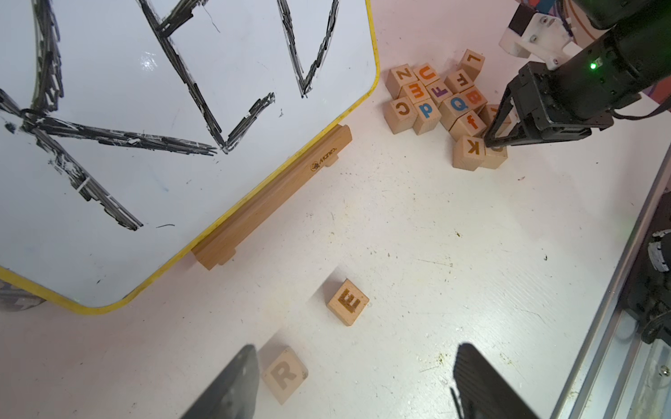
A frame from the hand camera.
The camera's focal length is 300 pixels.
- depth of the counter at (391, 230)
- approximately 35 cm
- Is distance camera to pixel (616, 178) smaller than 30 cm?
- no
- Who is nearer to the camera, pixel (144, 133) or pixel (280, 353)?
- pixel (144, 133)
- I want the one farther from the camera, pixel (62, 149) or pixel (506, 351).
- pixel (506, 351)
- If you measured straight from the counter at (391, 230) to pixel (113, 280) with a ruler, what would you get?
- approximately 26 cm
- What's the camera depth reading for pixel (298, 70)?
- approximately 27 cm
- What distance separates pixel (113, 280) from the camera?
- approximately 24 cm
